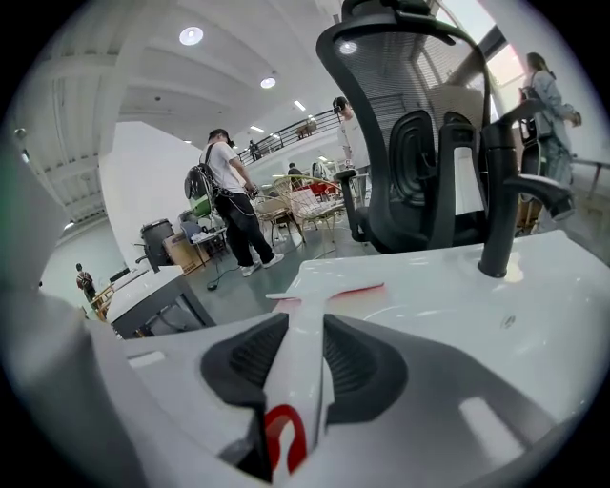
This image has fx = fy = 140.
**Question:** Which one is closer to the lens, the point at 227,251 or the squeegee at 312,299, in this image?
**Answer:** The squeegee at 312,299

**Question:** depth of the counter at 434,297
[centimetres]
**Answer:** Roughly 12.9 centimeters

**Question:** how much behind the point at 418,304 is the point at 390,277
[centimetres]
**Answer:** Roughly 4.9 centimeters

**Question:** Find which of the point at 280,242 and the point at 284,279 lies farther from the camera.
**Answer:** The point at 280,242

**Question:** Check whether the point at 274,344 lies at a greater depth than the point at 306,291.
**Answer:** No

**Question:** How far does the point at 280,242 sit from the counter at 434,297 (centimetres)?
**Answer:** Roughly 217.6 centimeters

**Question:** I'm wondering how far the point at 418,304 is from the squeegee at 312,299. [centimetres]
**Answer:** Roughly 12.7 centimeters

